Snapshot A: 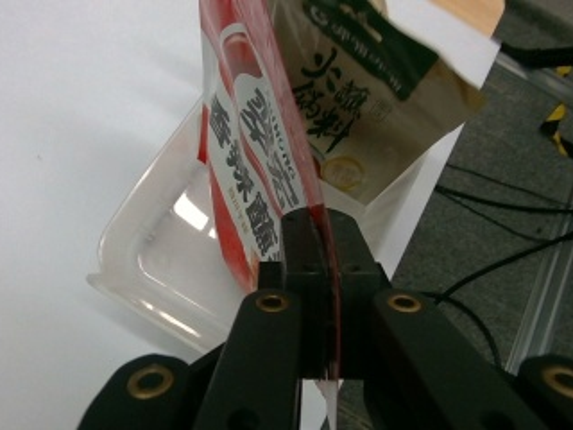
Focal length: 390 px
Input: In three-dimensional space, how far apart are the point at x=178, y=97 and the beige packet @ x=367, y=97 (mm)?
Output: 167
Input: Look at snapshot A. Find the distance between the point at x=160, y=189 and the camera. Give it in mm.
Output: 293
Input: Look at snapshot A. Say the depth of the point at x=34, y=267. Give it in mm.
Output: 265
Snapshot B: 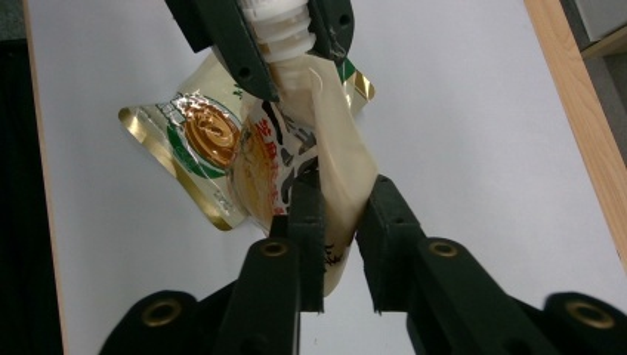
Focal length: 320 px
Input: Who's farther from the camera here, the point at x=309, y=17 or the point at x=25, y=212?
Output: point at x=25, y=212
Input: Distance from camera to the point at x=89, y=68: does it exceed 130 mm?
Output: Yes
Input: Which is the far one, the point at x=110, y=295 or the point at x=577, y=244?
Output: point at x=577, y=244
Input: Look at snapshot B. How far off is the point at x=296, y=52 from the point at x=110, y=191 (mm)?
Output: 220
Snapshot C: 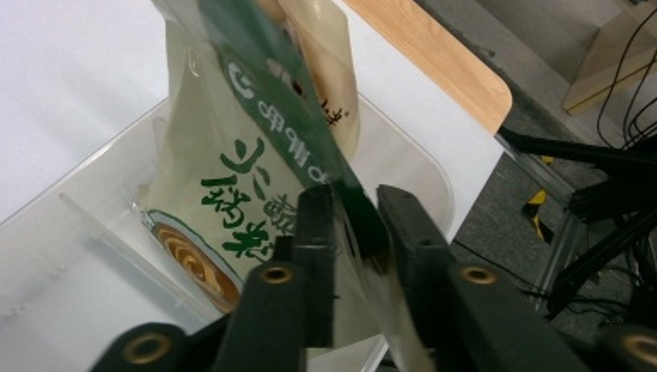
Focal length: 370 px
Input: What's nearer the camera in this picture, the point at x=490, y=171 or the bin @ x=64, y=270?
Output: bin @ x=64, y=270
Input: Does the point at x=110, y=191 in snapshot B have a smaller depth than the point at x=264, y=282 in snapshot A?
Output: No
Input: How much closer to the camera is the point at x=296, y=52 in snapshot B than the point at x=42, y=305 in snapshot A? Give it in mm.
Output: 180
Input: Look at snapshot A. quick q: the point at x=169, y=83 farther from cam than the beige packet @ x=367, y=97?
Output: Yes
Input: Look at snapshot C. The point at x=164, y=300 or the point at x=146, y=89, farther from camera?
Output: point at x=146, y=89
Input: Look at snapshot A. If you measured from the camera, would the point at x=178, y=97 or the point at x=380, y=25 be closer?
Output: point at x=380, y=25
